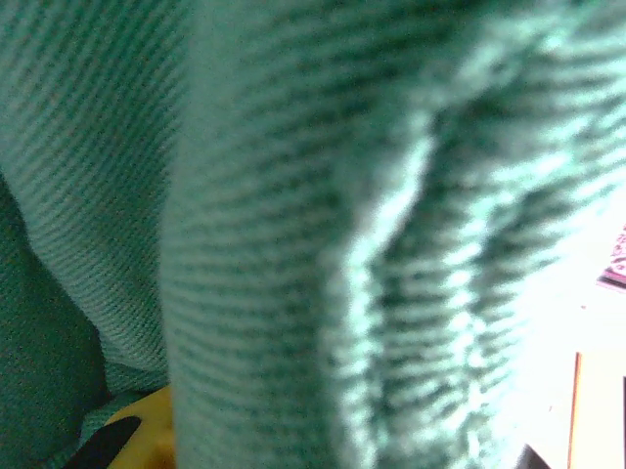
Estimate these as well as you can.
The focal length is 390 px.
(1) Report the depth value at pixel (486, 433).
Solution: roughly 0.052 meters
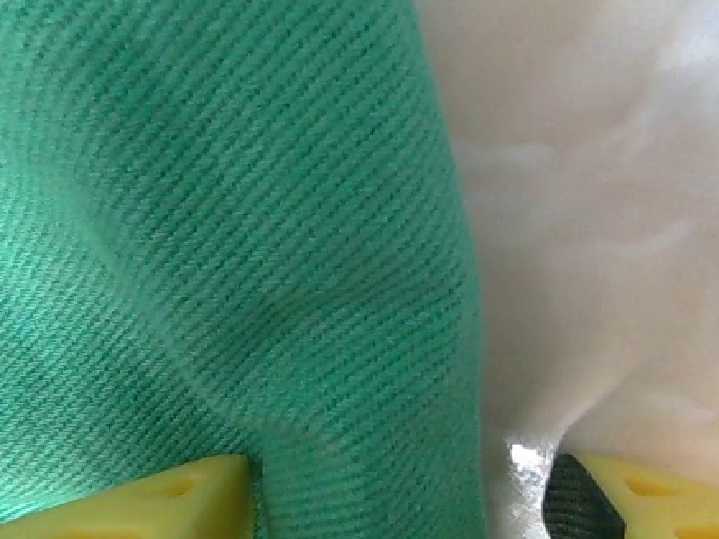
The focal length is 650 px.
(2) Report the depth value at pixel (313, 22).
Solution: roughly 0.064 meters
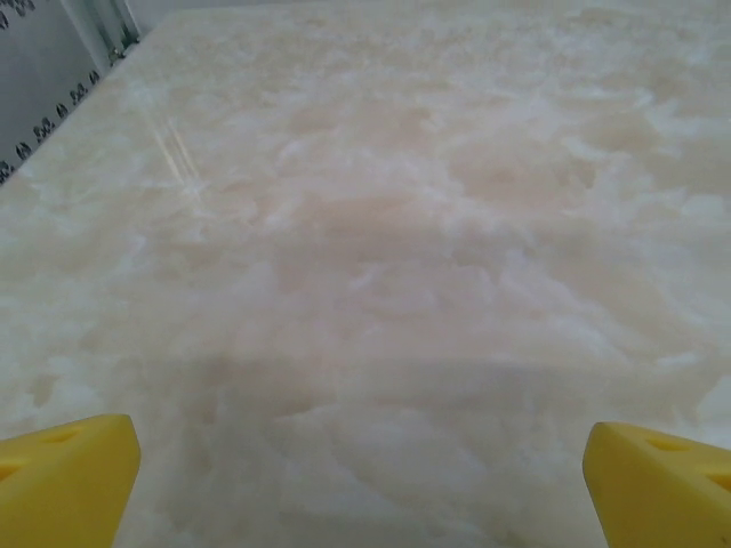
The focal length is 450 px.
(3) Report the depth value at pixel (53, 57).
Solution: roughly 0.380 meters
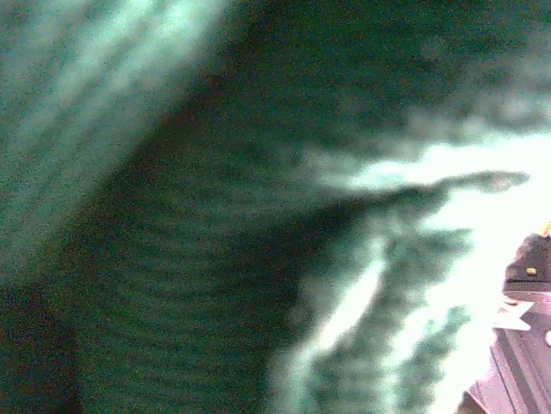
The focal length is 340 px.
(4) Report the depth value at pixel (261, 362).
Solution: roughly 0.061 meters
